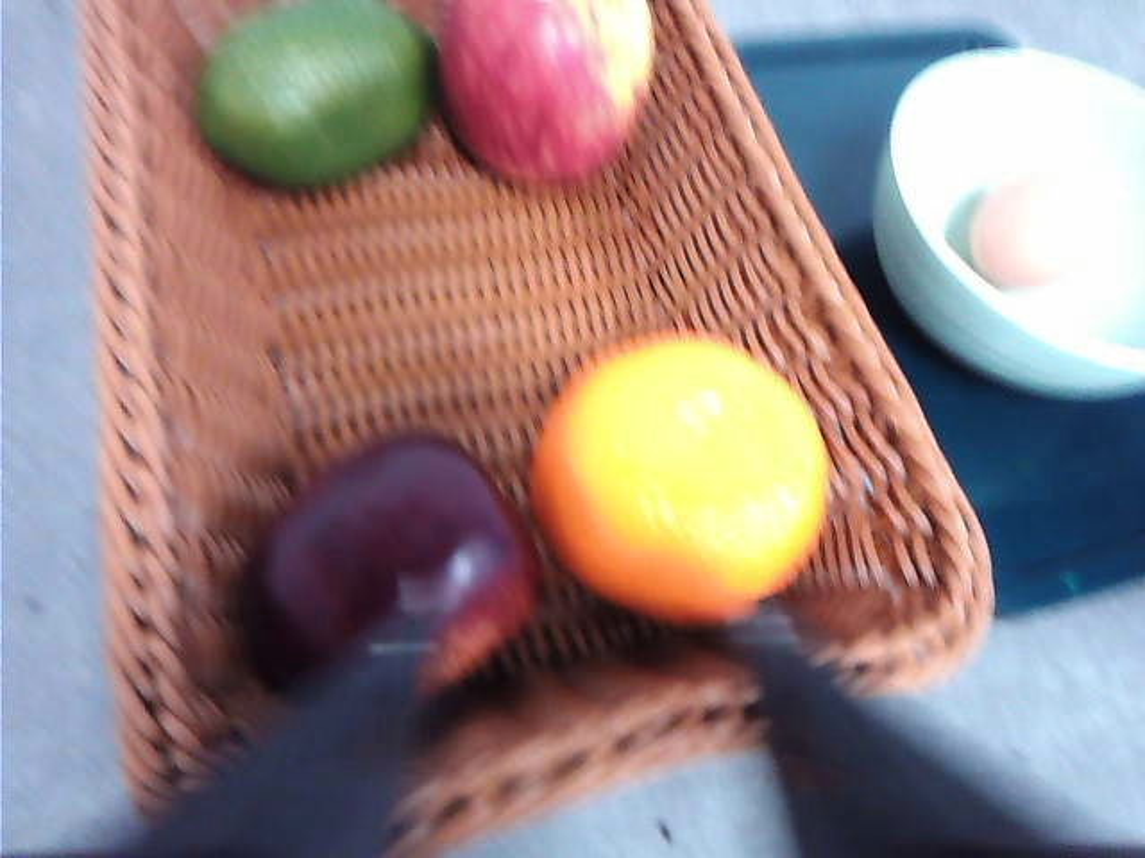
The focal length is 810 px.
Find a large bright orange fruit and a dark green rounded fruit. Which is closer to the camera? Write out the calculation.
Large bright orange fruit: pixel (682, 469), depth ≈ 19.1 cm
Dark green rounded fruit: pixel (315, 88), depth ≈ 24.4 cm
Compare the depths: 19.1 < 24.4
Answer: large bright orange fruit
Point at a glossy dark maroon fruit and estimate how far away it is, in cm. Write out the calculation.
Position in the image: (403, 535)
Endpoints: (260, 561), (535, 561)
Span in pixels = 535 − 260 = 275 px
Actual span ≈ 6.0 cm
Distance = focal length × actual span ÷ span in pixels = 810 × 6.0 ÷ 275 = 17.7 cm
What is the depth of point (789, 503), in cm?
19.5
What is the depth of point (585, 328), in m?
0.28
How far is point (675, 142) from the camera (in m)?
0.28
